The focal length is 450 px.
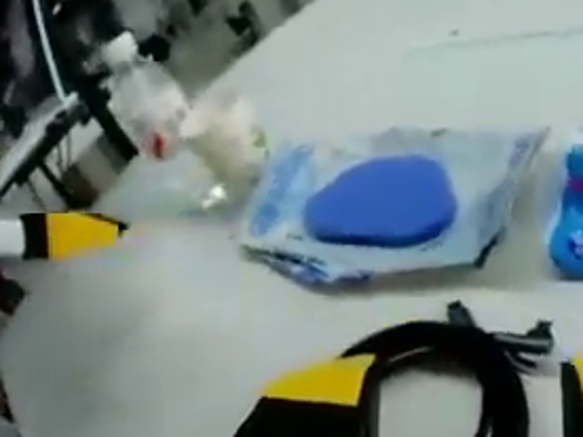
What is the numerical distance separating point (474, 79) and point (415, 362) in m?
0.260

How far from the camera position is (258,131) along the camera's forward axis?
1.231 feet

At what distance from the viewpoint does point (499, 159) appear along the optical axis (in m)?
0.247

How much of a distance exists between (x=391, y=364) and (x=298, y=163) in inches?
7.85

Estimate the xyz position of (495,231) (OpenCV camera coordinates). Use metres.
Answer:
(0.099, 0.008, 0.203)

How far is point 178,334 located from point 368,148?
0.203m

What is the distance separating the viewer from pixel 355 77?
0.480 metres

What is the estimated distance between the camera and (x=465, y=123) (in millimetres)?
305

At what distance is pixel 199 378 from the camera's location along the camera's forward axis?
273mm

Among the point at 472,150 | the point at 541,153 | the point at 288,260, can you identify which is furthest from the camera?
the point at 288,260

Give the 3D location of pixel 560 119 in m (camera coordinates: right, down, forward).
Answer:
(0.176, -0.065, 0.251)

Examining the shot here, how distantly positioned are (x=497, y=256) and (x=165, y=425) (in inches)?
8.98

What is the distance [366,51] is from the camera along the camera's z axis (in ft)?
1.726

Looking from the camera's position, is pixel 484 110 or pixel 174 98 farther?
pixel 174 98

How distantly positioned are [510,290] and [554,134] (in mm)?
122

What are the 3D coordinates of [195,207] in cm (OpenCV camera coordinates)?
(-9.9, -0.8, 44.8)

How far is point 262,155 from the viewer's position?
1.234 ft

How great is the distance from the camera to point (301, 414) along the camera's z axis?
3.61 inches

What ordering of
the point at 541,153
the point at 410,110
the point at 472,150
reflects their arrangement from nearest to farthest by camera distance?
the point at 541,153 < the point at 472,150 < the point at 410,110

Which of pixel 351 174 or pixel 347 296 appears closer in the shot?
pixel 347 296

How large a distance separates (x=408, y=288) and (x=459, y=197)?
6.2 cm

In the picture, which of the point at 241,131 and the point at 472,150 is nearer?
the point at 472,150

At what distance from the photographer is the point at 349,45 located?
0.580m
